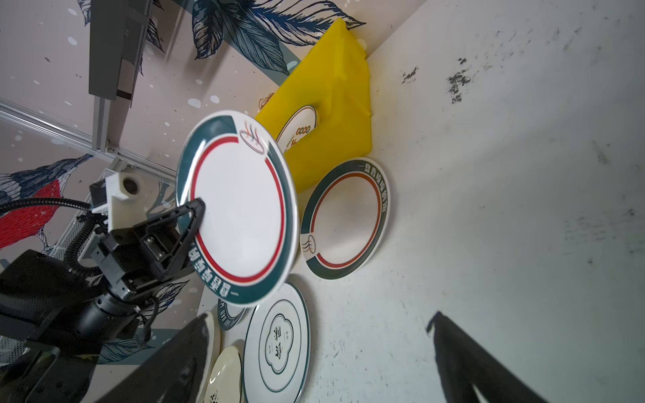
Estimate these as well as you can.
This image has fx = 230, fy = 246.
> Assess: does a 0.7 metres forward motion of the gripper leave the fingertips short of the yellow bin at (341, 87)?
Options: No | Yes
No
> To end up at the yellow bin at (341, 87), should the teal-and-red-rimmed plate at (231, 170) be nudged left or right?
Options: left | right
right
> Moving the gripper 0.3 metres ahead, are its fingertips carried past the teal-and-red-rimmed plate at (231, 170)?
Options: No | Yes
Yes
> Image-space vertical direction needed to move the teal-and-red-rimmed plate at (231, 170) onto the yellow bin at (341, 87): up or down?
Options: down | up
up
